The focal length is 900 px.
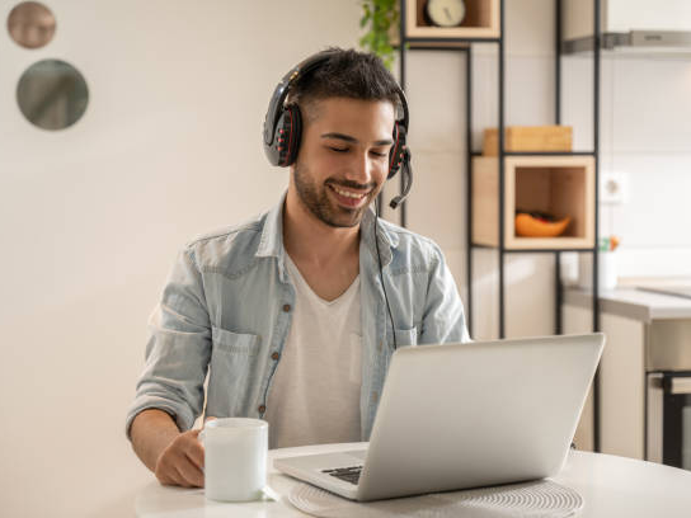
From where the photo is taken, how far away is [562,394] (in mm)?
1102

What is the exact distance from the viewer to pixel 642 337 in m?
2.50

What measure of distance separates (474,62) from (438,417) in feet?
6.62

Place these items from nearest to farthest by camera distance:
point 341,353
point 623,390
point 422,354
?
point 422,354
point 341,353
point 623,390

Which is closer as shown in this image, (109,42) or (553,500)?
(553,500)

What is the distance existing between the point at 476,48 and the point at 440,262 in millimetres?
1282

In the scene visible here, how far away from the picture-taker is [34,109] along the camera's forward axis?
2.64 m

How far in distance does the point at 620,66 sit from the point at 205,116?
1345mm

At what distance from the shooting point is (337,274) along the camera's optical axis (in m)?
1.74

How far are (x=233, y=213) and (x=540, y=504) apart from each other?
182 cm

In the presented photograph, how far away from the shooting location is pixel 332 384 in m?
1.66

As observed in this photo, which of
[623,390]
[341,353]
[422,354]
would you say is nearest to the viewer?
[422,354]

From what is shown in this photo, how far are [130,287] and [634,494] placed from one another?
189 cm

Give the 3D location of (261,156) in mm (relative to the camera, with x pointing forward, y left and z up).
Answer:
(2755, 258, 312)

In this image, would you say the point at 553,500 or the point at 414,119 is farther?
the point at 414,119

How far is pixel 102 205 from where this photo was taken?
2.70m

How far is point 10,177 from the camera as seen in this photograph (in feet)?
8.70

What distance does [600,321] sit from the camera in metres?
2.73

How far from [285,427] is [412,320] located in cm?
32

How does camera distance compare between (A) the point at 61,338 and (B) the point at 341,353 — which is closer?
(B) the point at 341,353

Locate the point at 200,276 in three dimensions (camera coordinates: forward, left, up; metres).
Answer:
(1.66, 0.27, -0.03)

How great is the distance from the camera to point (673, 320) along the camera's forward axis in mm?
2496

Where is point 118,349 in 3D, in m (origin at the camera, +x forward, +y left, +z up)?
(2.73, 0.69, -0.27)
